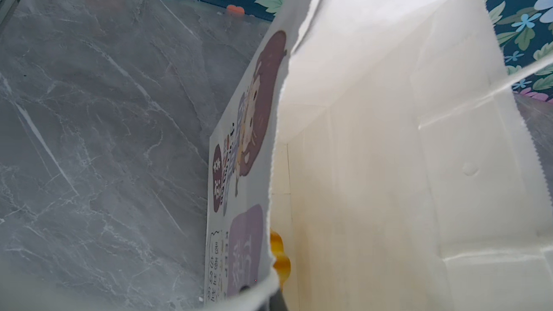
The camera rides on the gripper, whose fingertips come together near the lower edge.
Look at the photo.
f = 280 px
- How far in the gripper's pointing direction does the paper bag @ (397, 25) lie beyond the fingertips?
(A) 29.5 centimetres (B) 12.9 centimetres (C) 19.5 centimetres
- (B)
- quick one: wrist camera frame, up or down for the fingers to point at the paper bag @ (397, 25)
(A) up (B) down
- (A)
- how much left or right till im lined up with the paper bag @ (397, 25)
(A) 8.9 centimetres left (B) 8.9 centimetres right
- (B)
